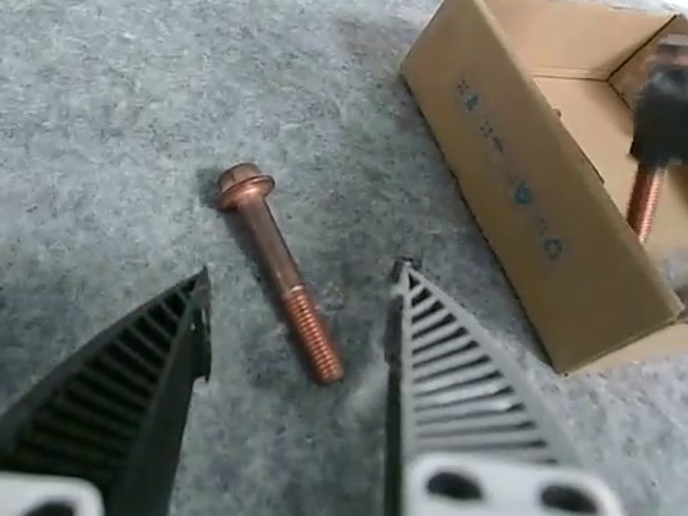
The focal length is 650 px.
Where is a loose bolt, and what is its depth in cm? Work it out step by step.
Location: (278, 268)
Endpoints: (235, 165), (316, 381)
Size in the image = sqrt((316 - 235)**2 + (381 - 165)**2) = 231 px
Physical size ~ 7.7 cm
Depth = focal length * physical size / size in the image = 650 * 7.7 / 231 = 21.7 cm
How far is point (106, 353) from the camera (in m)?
0.105
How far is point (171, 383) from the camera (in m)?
0.104
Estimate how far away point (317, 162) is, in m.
0.267
